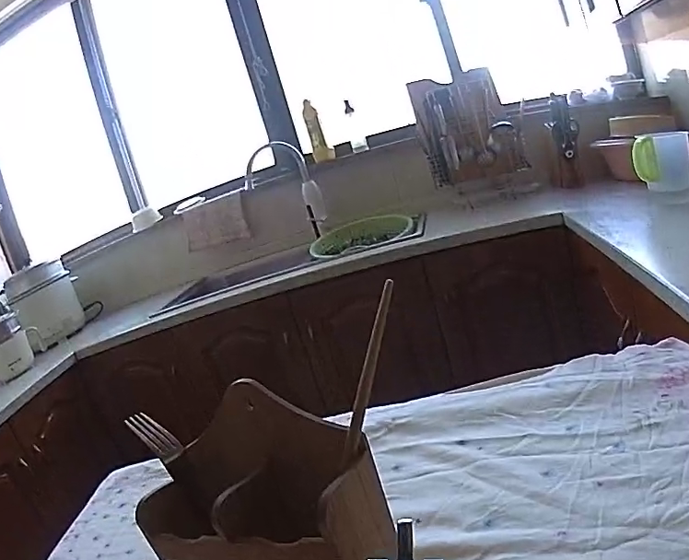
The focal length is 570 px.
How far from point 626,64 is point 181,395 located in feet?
6.10

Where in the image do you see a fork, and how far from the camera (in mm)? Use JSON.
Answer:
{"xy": [152, 433], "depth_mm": 375}

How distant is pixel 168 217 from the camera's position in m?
2.07

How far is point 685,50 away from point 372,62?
106.5 centimetres

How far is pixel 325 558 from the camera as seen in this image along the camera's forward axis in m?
0.27

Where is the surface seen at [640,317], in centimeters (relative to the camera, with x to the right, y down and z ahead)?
(47.1, 4.0, 82.6)

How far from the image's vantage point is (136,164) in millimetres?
2222

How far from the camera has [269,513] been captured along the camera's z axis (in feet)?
1.06

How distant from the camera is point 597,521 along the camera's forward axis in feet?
1.19

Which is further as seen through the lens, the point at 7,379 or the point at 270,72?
the point at 270,72

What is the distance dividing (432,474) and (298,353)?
1.01 metres

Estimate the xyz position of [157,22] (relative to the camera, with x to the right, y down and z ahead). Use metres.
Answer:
(-0.759, -1.088, 2.067)

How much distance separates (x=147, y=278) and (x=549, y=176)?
1467 millimetres

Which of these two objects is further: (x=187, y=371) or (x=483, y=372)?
(x=187, y=371)

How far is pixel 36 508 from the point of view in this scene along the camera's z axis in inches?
48.52

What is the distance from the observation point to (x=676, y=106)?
159.3cm

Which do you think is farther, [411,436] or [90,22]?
[90,22]

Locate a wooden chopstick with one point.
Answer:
(368,368)

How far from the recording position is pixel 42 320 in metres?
1.82
